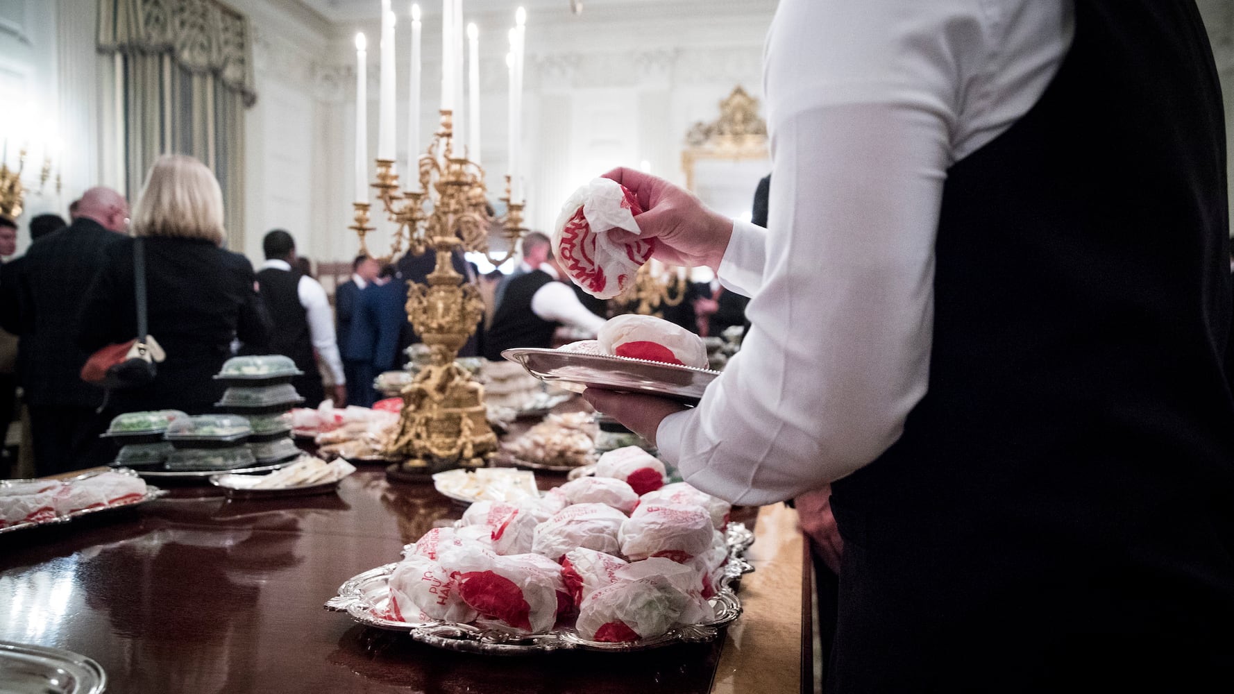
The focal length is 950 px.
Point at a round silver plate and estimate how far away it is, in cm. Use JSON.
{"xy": [496, 641], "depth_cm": 99.9}
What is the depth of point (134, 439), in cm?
180.6
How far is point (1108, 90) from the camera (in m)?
0.795
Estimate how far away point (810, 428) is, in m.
0.807
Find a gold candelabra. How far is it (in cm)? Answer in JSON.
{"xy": [442, 300], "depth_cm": 204.3}
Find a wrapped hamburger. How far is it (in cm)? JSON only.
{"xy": [642, 603], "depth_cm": 101.2}
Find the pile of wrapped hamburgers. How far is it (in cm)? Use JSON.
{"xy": [574, 557], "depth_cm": 107.3}
